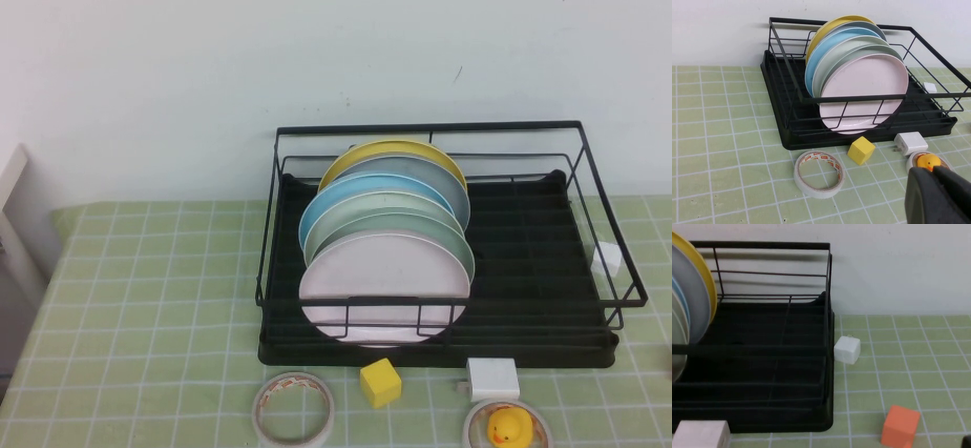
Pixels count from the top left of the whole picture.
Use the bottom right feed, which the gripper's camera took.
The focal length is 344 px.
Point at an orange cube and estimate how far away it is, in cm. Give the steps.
Location: (900, 427)
Edge pixels: (884, 423), (915, 432)
Span in the image = √((915 − 884)² + (432 − 423)²) = 32 px
Physical span ≈ 3.7 cm
Depth = focal length × physical span / span in the image = 344 × 3.7 / 32 = 39.8 cm
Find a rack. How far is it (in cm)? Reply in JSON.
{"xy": [770, 247], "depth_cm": 57.2}
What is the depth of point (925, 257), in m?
0.612
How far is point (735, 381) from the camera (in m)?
0.473
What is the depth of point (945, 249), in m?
0.604
